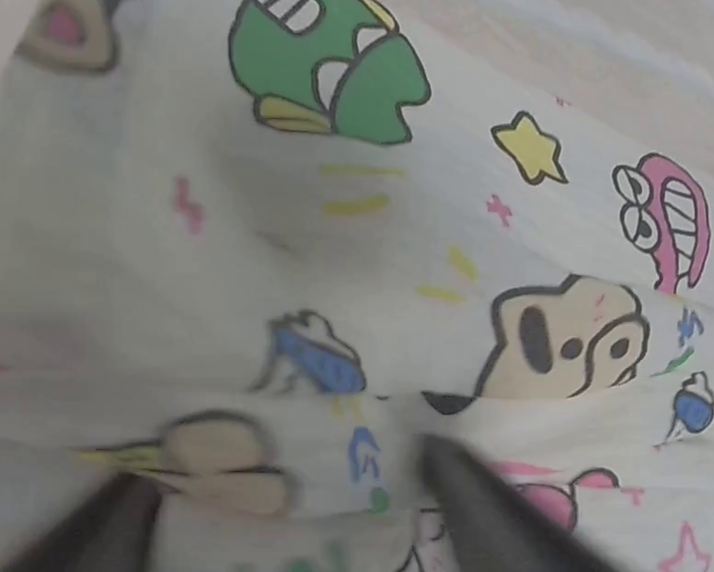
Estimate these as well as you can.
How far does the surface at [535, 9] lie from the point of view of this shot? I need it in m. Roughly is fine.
0.14
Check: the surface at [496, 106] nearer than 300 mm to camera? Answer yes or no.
yes
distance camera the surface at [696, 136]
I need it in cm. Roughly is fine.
17
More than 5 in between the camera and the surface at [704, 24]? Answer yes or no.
yes
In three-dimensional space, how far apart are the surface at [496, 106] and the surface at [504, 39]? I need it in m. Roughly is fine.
0.03
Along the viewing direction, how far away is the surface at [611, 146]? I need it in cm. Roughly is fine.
14
